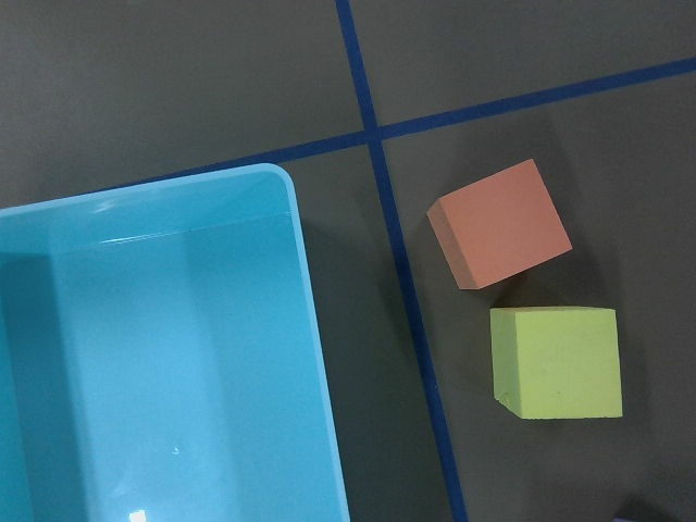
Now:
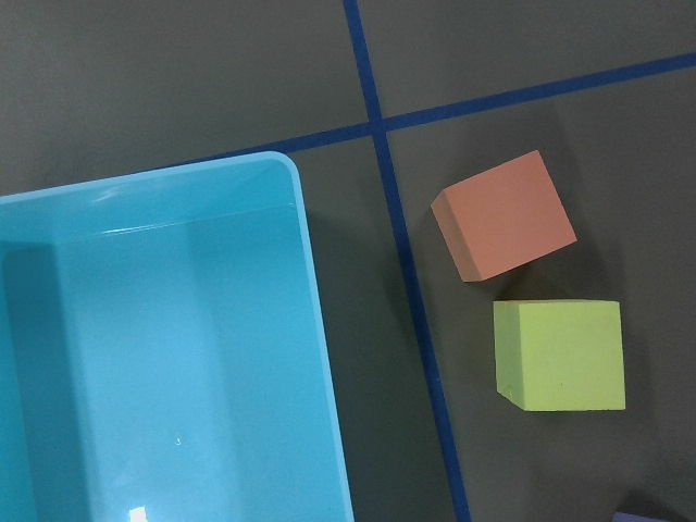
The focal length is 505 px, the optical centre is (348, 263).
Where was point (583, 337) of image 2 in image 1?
[579, 346]
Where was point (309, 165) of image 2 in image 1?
[304, 174]
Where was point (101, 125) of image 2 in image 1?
[97, 135]
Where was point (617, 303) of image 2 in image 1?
[613, 311]
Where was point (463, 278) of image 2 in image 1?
[460, 286]
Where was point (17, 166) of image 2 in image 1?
[14, 177]
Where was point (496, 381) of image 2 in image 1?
[493, 388]
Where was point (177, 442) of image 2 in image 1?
[175, 451]
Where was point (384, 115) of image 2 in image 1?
[379, 124]
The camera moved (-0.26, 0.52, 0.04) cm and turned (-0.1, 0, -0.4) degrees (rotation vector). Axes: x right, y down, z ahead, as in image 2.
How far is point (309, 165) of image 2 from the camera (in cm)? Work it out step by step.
Match in image 1: (304, 174)
Lens distortion: small
Corrected for the turn = (304, 174) rotated by (0.1, 0, 0.4) degrees = (305, 173)
Shift in y = 173 − 165 = 8 px, too small to triangulate
Depth by eye ≈ 36.4 cm
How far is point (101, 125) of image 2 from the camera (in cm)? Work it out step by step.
Match in image 1: (97, 135)
Lens distortion: small
Corrected for the turn = (97, 135) rotated by (0.1, 0, 0.4) degrees = (98, 132)
Shift in y = 132 − 125 = 7 px, too small to triangulate
Depth by eye ≈ 36.6 cm
